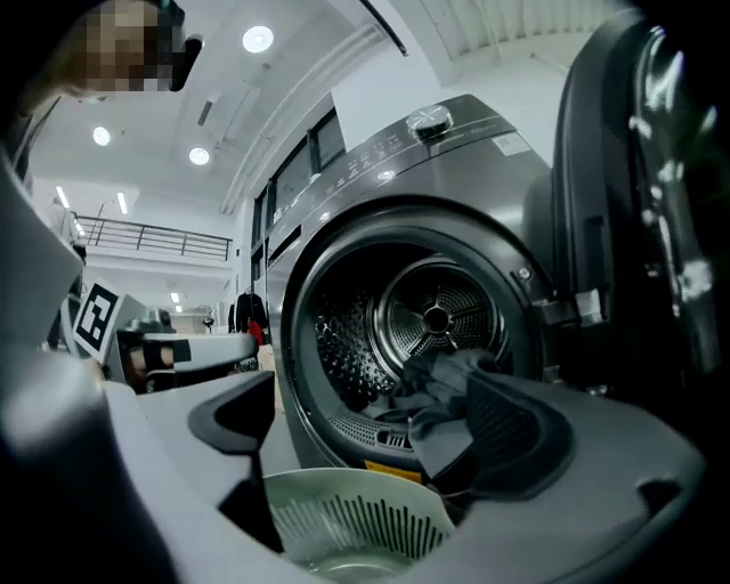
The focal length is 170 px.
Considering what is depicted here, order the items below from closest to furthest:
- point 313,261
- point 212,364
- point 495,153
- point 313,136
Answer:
point 212,364
point 495,153
point 313,261
point 313,136

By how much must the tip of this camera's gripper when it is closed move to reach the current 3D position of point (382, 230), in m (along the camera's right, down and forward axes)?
(0.033, -0.136, 0.132)

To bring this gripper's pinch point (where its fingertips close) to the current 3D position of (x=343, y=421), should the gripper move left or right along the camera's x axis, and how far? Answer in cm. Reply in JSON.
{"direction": "left", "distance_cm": 3.5}

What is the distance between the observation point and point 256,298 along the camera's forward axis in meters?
2.90

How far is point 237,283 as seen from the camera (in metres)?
3.57

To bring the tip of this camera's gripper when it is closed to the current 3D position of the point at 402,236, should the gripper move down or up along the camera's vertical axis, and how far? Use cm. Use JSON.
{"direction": "up", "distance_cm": 12.4}

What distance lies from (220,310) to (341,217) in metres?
5.04

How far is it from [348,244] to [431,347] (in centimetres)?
54.4

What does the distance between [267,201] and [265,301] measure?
7.936 feet

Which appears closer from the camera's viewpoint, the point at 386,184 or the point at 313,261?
the point at 386,184

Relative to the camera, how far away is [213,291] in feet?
12.43

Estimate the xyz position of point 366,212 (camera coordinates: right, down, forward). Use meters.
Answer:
(0.003, -0.115, 0.247)

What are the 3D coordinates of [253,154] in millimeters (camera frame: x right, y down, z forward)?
(-2701, -3273, 3110)

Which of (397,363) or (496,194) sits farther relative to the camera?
(397,363)

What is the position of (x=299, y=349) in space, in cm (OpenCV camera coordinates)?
(-14.4, 13.4, 35.3)

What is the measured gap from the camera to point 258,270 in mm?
3720

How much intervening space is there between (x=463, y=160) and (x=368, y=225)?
156 mm

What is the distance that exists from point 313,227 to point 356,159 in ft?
0.47

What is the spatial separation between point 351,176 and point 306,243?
0.14 metres

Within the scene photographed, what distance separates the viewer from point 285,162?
134.74 inches

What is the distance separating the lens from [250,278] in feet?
12.17

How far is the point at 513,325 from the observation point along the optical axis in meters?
0.14

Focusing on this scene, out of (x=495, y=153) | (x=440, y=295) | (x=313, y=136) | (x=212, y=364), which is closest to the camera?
(x=212, y=364)

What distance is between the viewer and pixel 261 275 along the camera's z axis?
351.4 cm

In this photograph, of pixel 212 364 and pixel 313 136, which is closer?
pixel 212 364

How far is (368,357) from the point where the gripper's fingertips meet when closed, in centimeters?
62.6

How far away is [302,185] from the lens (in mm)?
2780
